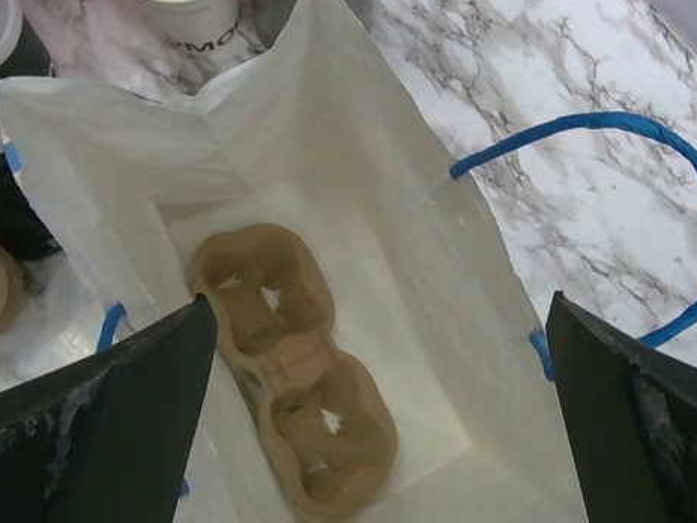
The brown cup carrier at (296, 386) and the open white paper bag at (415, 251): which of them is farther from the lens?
The brown cup carrier.

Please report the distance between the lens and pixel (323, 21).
24.4 centimeters.

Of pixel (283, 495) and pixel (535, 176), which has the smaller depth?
Pixel (283, 495).

